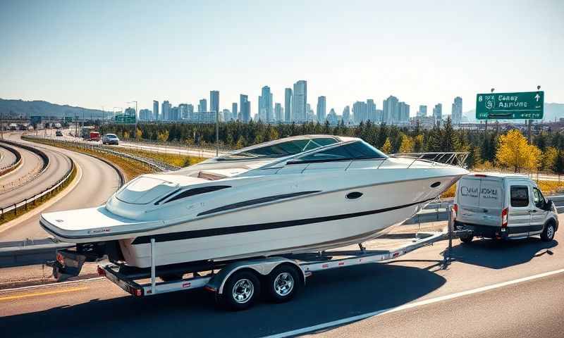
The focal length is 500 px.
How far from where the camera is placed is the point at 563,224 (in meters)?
17.8

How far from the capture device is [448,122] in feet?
178

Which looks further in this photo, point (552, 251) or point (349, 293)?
point (552, 251)

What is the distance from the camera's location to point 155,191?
8797mm

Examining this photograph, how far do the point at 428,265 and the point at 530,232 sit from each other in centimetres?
436

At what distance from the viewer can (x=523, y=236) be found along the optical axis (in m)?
14.0

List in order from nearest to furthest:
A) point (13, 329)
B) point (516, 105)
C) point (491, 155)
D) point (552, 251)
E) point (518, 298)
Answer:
1. point (13, 329)
2. point (518, 298)
3. point (552, 251)
4. point (516, 105)
5. point (491, 155)

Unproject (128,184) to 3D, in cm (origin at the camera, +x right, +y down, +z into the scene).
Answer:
(-299, 31, 972)

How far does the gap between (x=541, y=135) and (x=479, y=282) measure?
7191 centimetres

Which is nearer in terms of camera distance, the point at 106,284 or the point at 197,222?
the point at 197,222

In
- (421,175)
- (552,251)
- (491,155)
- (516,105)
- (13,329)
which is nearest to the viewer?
(13,329)

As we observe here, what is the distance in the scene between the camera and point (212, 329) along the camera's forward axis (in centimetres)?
756

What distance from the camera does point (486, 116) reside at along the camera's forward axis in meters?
49.7

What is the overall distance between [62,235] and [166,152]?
188 feet

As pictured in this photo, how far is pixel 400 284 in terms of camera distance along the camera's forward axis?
10.1 metres

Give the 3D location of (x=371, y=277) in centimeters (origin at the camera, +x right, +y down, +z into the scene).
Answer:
(194, 233, 1073)

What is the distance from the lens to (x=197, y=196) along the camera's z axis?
28.0 ft

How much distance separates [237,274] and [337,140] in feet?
13.3

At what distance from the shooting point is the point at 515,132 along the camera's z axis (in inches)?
1880

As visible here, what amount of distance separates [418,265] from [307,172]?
3.99 meters

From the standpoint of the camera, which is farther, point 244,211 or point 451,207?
point 451,207

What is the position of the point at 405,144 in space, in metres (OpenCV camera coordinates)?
(15.92, -3.22, 64.06)

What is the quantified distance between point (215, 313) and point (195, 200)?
1.93m
